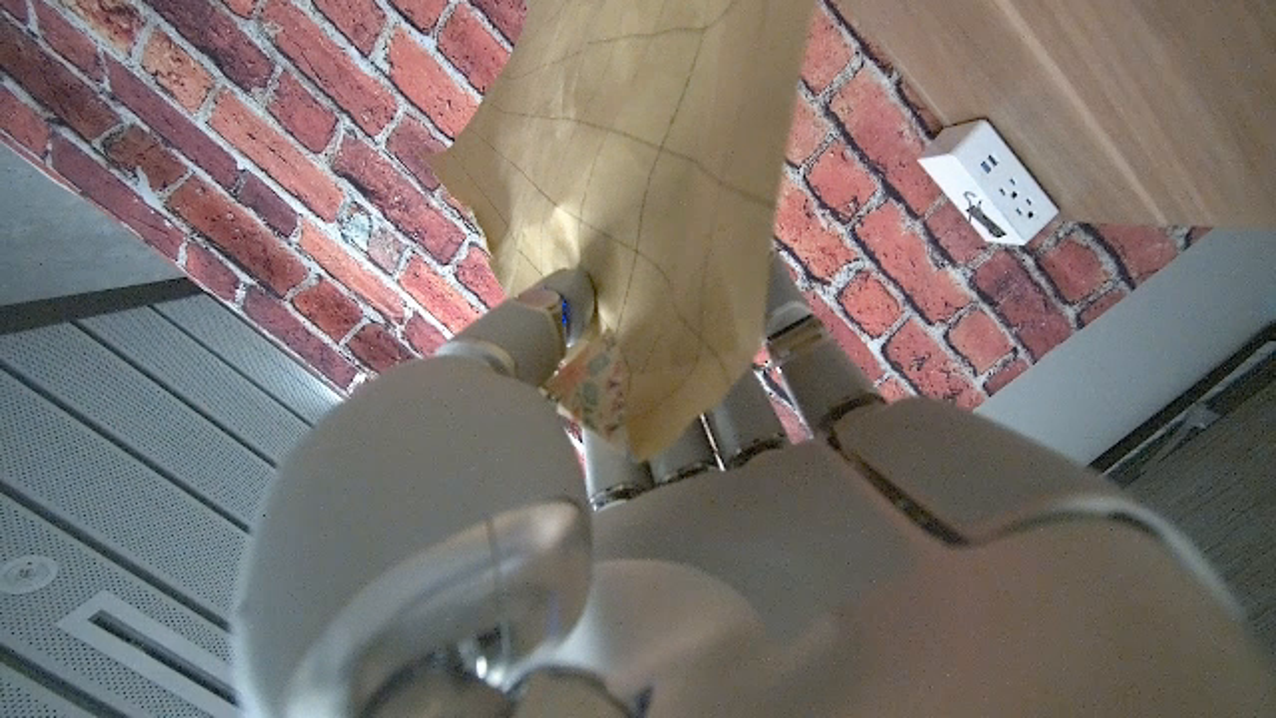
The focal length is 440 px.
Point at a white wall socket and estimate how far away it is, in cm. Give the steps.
Position in the image: (991, 176)
Opposite edges: (946, 131), (1033, 237)
Size in pixels = sqrt((1033 - 946)^2 + (237 - 131)^2) = 137 px
Physical size ≈ 15.0 cm
Depth = focal length * physical size / size in pixels = 440 * 15.0 / 137 = 48.2 cm
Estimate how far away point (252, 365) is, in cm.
152.0
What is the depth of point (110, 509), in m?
0.993
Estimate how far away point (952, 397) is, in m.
0.657
